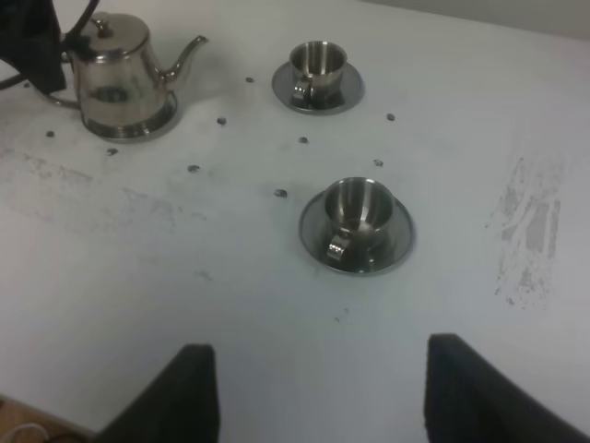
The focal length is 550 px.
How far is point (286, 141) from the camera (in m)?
0.544
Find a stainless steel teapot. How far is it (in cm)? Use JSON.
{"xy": [125, 96], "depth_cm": 50.8}
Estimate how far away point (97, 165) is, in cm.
52.4
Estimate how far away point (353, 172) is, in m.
0.515
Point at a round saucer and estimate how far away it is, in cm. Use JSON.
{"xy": [283, 82], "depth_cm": 59.2}
